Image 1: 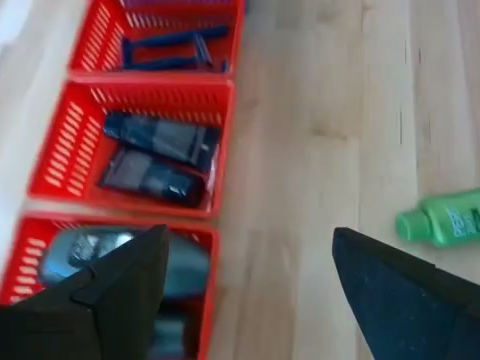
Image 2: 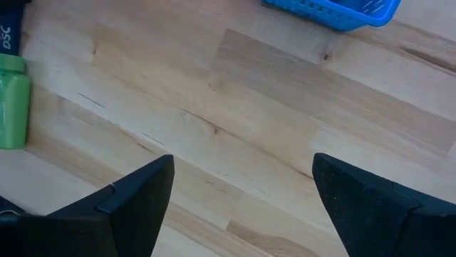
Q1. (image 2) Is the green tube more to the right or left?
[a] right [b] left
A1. b

